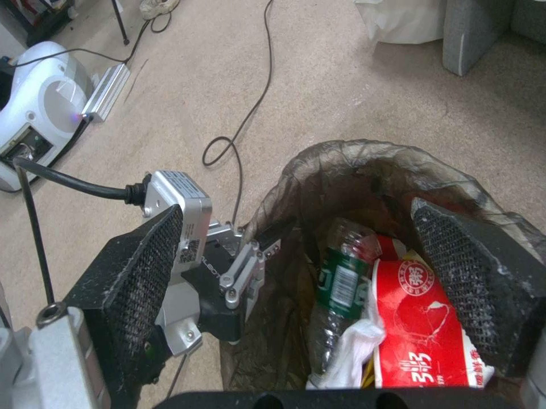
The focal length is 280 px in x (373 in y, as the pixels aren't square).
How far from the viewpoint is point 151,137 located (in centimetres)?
108.5

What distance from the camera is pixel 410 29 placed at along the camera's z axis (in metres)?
0.685

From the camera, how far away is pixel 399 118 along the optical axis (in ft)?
2.178

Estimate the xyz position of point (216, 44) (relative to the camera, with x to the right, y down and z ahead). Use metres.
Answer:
(-0.241, -0.505, 1.161)

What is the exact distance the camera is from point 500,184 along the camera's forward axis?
20.29 inches

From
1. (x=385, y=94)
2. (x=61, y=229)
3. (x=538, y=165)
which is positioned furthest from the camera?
(x=61, y=229)

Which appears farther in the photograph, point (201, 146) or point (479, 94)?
point (201, 146)

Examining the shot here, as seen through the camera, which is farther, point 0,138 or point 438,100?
point 0,138

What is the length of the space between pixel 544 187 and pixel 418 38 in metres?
0.384

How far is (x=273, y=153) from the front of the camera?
2.579 ft

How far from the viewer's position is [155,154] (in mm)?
1028

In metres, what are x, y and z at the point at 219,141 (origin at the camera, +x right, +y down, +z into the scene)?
(-0.176, -0.152, 0.906)

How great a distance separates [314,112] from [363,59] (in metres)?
0.186

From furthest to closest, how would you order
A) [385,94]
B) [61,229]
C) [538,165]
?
[61,229], [385,94], [538,165]

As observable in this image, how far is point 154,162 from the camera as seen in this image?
1.009m

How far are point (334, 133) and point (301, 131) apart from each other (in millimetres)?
99

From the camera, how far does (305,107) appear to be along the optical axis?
2.648 feet

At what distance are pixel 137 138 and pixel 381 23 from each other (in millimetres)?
947

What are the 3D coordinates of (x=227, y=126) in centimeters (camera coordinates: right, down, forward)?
(-15.2, -19.3, 91.8)

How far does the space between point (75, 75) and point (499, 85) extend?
5.040 feet

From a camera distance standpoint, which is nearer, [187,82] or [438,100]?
[438,100]

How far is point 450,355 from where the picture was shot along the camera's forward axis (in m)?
0.268

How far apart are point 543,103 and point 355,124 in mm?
368
